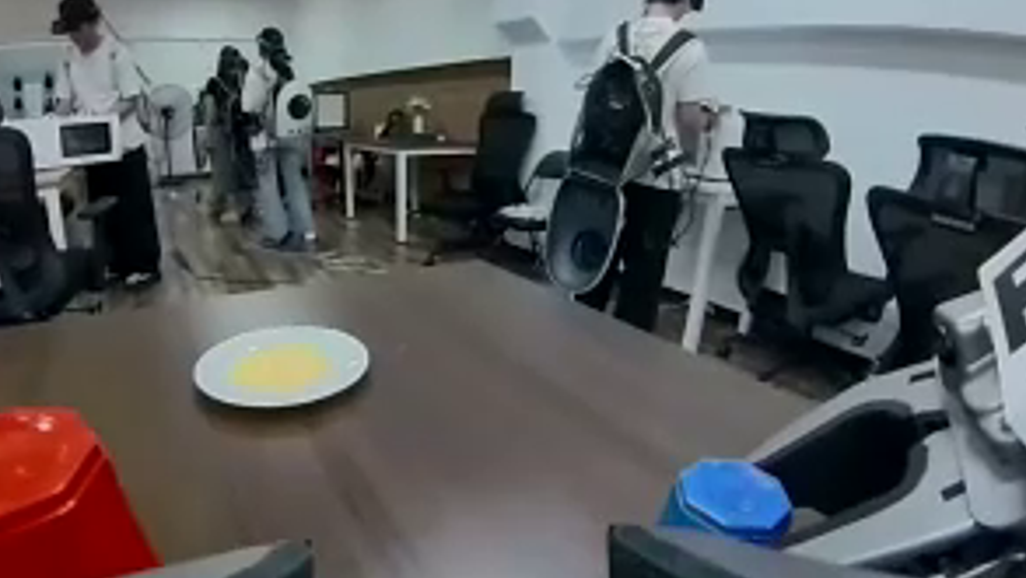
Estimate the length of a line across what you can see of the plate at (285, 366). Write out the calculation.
Real size ≈ 15.5 cm
Edge pixels: (194, 369), (365, 369)
Size in pixels = 365 - 194 = 171 px
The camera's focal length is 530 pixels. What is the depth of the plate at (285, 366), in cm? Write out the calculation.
Distance = focal length · real size / size in pixels = 530 · 15.5 / 171 = 48.0 cm
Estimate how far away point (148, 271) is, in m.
2.832
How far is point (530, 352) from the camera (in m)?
0.527
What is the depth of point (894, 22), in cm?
155.4
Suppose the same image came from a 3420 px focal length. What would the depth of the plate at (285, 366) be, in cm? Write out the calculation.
Distance = focal length · real size / size in pixels = 3420 · 15.5 / 171 = 310.0 cm
